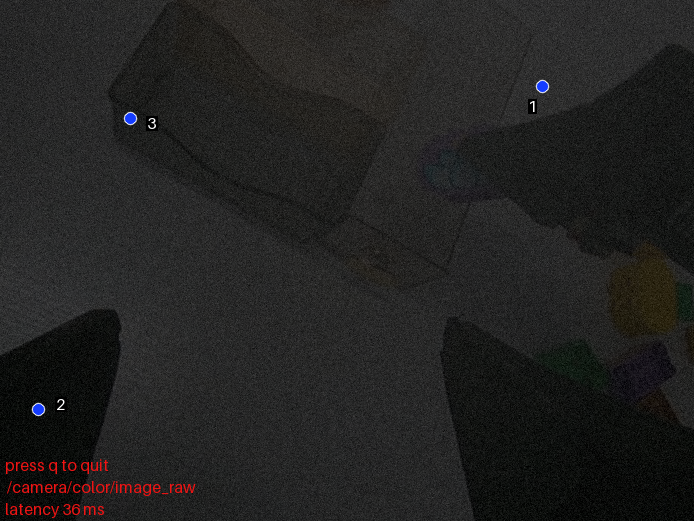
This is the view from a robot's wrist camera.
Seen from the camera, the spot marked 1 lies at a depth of 55.4cm.
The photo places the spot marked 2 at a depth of 10.2cm.
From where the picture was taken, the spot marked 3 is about 34.9cm away.
